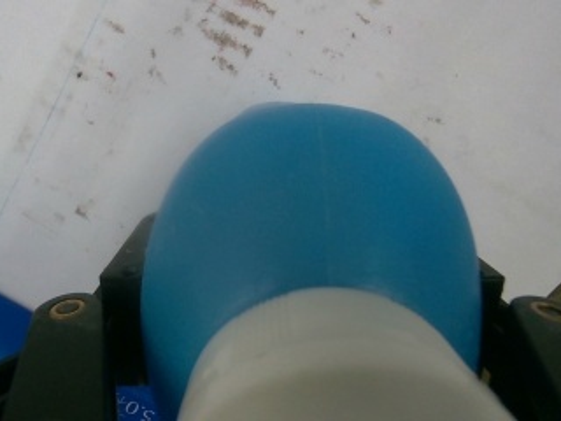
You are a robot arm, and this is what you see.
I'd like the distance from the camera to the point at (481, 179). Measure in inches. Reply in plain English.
The depth of the point at (481, 179) is 8.8 in.

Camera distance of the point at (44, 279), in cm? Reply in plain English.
Along the camera's viewing axis, the point at (44, 279) is 22.1 cm out.

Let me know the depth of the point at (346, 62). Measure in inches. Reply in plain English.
In this image, the depth of the point at (346, 62) is roughly 8.0 in.

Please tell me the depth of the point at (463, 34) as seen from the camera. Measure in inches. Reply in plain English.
The point at (463, 34) lies at roughly 8.0 in from the camera.

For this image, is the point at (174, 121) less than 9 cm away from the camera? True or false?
false

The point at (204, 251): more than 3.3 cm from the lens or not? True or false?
true

